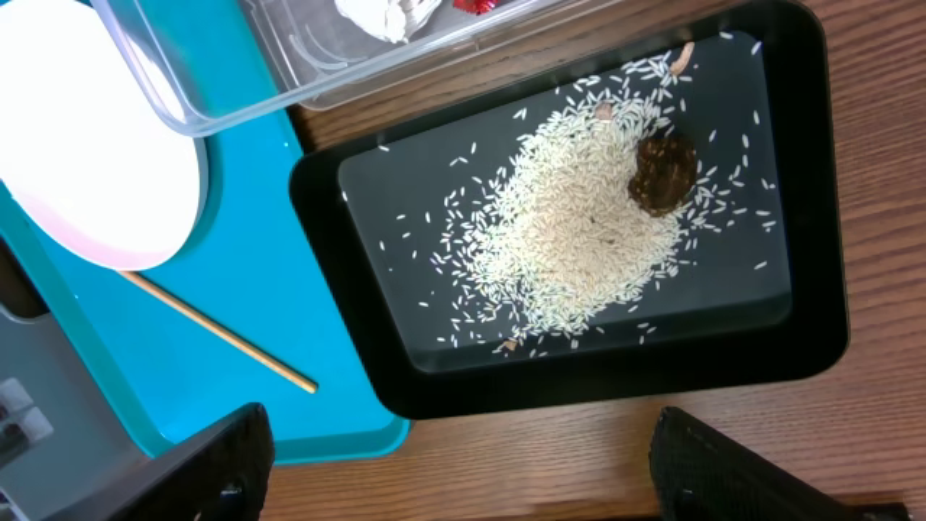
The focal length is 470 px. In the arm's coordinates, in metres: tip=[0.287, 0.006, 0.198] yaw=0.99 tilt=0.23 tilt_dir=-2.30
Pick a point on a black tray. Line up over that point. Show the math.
Black tray: pixel (750, 332)
Where the gripper would land: (539, 189)
Offset right in the image ~ 0.131 m
Offset up in the image ~ -0.079 m
Image right, in the arm's axes = (cos(yaw), sin(yaw)) = (cos(0.99), sin(0.99)) = (0.549, 0.836)
Image up, in the arm's axes = (-sin(yaw), cos(yaw)) = (-0.836, 0.549)
Move = offset right * image right + offset up * image up = 0.131 * (0.549, 0.836) + (-0.079) * (-0.836, 0.549) = (0.138, 0.066) m
Target = tip + move = (0.287, 0.006) + (0.138, 0.066) = (0.425, 0.072) m
Length of the move = sqrt(0.138**2 + 0.066**2) = 0.153 m
Lined up before the move (within 0.02 m)? 0.153 >= 0.02, so no
